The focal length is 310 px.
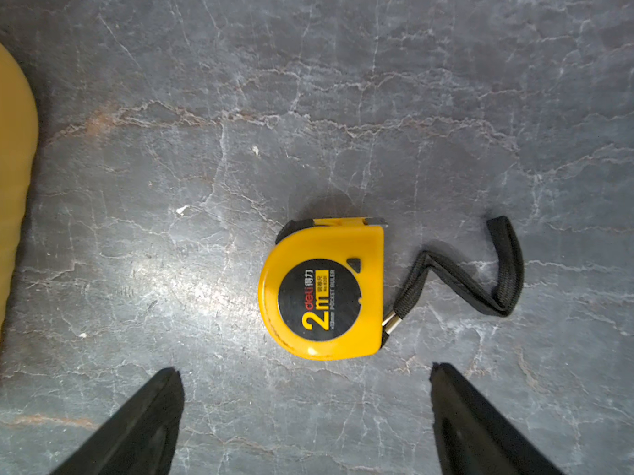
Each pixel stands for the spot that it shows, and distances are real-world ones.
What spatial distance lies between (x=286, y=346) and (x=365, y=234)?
58mm

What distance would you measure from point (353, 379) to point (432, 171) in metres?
0.110

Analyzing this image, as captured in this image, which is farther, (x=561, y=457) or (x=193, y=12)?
(x=561, y=457)

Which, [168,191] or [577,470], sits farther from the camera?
[577,470]

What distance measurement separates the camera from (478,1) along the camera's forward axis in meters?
0.126

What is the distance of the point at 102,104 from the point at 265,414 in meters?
0.177

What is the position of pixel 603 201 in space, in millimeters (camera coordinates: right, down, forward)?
(130, -16, 145)

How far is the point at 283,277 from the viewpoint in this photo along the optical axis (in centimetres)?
13.1

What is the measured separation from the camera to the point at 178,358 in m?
0.175

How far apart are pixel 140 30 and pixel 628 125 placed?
22.0 cm

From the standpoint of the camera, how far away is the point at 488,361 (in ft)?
0.549

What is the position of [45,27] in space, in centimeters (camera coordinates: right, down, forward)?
(-12.9, -9.3, 13.4)

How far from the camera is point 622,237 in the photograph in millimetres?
149

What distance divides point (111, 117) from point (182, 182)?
0.146 ft

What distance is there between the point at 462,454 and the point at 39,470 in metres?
0.265

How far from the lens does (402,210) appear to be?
0.149 meters

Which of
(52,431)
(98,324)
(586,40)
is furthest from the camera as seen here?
(52,431)

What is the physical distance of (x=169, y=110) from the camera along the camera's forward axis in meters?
0.141

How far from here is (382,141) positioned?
141mm

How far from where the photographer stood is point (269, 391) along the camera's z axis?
0.584 ft

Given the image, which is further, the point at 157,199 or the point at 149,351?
the point at 149,351

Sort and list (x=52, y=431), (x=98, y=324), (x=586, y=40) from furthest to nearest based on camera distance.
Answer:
(x=52, y=431) → (x=98, y=324) → (x=586, y=40)

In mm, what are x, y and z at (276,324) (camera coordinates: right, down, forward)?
(-18, 35, 136)
